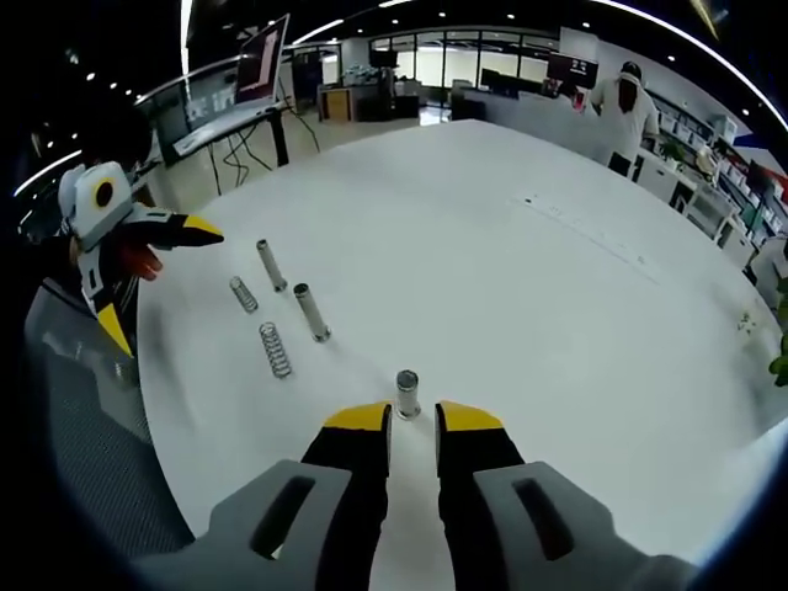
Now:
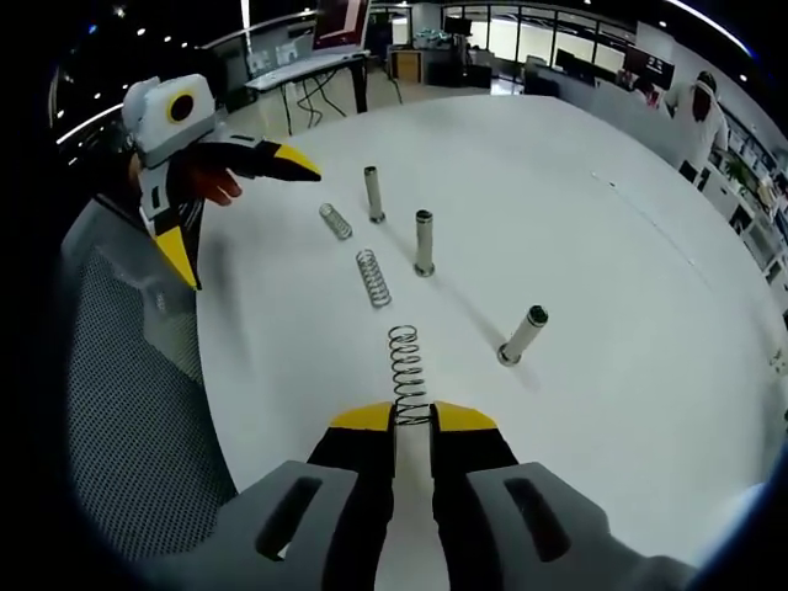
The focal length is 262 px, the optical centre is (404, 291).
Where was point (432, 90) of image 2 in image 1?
[362, 127]
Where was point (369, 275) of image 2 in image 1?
[271, 346]
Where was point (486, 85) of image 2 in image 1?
[415, 115]
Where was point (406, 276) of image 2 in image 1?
[306, 343]
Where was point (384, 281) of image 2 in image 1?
[285, 352]
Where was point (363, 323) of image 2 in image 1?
[272, 392]
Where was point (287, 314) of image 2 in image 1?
[210, 388]
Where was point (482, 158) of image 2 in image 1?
[388, 203]
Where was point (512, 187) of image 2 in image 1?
[416, 230]
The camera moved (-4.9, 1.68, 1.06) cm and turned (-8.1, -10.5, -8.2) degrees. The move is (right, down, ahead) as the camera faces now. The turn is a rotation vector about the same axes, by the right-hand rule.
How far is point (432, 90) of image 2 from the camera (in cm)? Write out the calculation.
In image 1: (362, 127)
Lens distortion: too large to triangulate
Depth ≈ 336.7 cm
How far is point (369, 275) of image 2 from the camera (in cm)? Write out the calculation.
In image 1: (271, 346)
Lens distortion: too large to triangulate
Depth ≈ 21.6 cm
